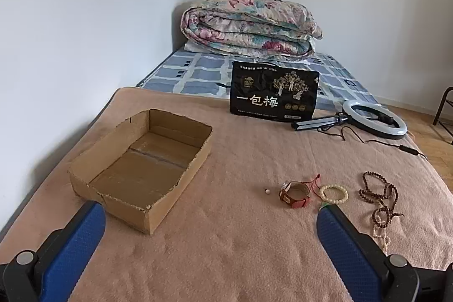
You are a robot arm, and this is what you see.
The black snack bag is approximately 152 mm in width.
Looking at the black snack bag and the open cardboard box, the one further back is the black snack bag.
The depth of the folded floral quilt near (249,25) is 1249 mm.
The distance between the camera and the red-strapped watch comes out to 458 mm.
